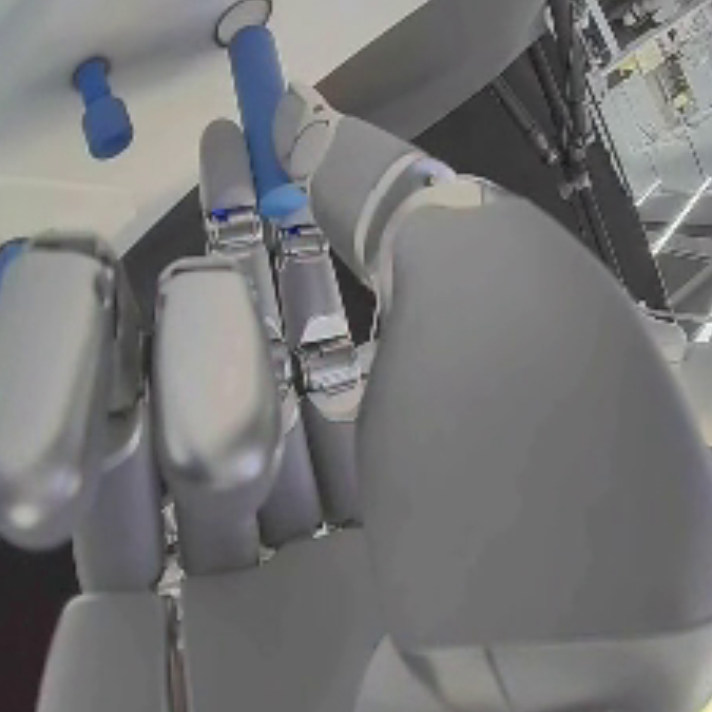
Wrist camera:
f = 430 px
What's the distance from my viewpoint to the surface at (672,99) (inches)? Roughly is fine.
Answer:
Roughly 102 inches
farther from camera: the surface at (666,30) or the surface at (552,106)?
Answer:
The surface at (666,30)
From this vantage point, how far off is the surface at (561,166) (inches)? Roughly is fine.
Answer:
Roughly 23 inches
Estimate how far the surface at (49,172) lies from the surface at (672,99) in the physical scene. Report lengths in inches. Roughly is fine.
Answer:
Roughly 156 inches
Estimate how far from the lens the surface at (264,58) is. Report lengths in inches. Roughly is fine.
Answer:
Roughly 5 inches
